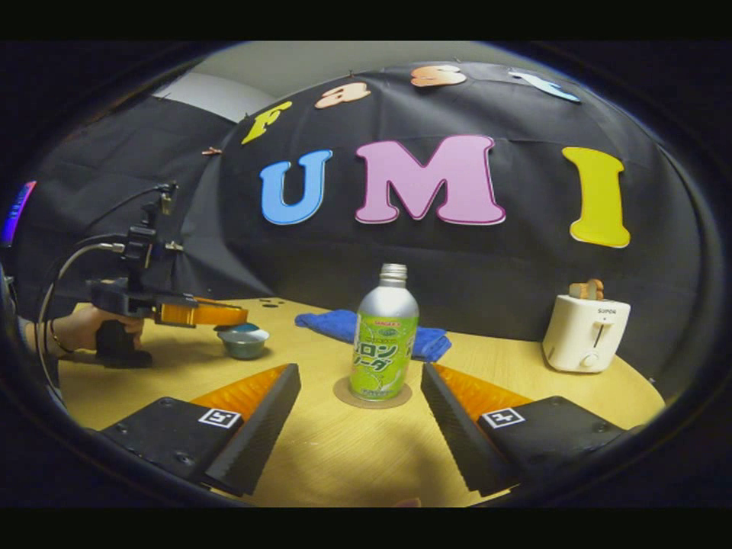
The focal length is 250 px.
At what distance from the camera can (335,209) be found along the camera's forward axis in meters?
0.678

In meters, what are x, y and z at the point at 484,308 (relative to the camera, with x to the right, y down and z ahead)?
(0.295, 0.094, 0.545)

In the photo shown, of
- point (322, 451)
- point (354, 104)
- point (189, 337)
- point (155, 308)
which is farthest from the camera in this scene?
point (354, 104)

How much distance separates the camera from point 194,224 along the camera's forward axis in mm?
868

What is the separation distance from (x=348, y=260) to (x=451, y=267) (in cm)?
28.8

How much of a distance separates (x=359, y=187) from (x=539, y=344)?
26.57 inches

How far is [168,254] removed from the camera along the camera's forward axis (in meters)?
0.806

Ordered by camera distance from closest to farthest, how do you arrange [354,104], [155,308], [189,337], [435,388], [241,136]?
1. [435,388]
2. [155,308]
3. [189,337]
4. [354,104]
5. [241,136]

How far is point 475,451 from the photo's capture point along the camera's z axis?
61mm

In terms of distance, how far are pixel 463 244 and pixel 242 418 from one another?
569mm

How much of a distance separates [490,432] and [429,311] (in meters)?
0.564

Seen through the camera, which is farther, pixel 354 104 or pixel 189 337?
pixel 354 104

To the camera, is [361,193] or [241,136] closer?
[361,193]

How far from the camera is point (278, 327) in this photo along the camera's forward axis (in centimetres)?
55.3

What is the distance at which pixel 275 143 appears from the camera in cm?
74.3

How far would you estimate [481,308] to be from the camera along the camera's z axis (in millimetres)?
549

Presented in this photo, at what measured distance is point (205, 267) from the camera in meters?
0.896

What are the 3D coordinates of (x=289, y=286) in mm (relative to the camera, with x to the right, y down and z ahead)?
(-272, 47, 827)

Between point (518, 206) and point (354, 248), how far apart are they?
45.2 cm

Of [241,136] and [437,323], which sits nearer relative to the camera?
[437,323]

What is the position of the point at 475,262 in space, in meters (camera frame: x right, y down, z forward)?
(0.262, -0.033, 0.537)

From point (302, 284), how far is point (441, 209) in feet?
1.696

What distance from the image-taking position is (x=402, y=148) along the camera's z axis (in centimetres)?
56.2
